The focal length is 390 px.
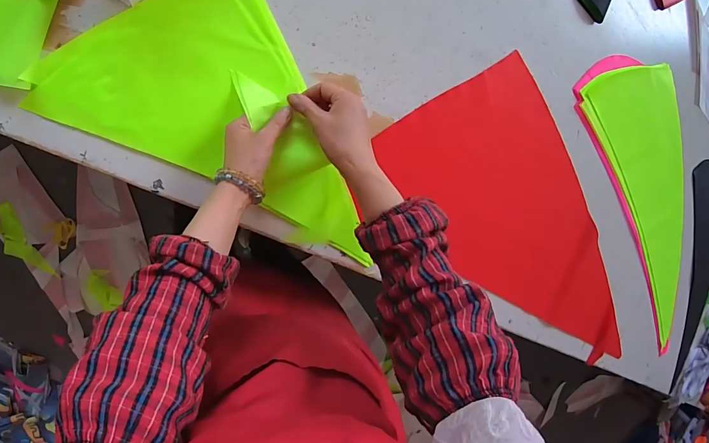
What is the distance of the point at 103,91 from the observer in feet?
1.29

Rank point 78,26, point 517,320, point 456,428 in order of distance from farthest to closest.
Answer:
1. point 517,320
2. point 78,26
3. point 456,428

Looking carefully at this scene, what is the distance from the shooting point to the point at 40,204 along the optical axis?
101.5 cm

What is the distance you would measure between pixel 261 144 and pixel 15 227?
1.23 metres

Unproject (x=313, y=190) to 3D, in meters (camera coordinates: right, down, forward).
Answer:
(-0.053, -0.040, 0.504)

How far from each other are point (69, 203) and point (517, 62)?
1315 mm

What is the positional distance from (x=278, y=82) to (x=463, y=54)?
10.66 inches

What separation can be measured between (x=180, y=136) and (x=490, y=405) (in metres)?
0.44

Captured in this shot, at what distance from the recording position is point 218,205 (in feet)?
1.25

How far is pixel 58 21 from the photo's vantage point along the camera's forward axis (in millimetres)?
352

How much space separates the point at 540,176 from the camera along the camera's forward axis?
60.0cm

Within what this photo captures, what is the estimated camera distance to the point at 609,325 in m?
0.81

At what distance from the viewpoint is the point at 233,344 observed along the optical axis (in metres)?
0.45

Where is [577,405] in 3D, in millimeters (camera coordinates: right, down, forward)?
(1668, 1221, 2237)

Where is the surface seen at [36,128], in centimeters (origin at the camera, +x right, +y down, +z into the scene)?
(-40.3, -13.0, 37.7)

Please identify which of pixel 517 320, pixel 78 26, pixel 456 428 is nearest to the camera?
pixel 456 428

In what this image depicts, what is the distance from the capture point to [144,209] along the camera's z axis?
44.58 inches

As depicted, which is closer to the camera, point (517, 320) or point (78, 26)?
point (78, 26)

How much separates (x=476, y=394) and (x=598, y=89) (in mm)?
600

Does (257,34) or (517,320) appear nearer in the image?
(257,34)

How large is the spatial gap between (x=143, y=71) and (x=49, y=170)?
0.96 metres

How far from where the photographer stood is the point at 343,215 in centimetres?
52.0
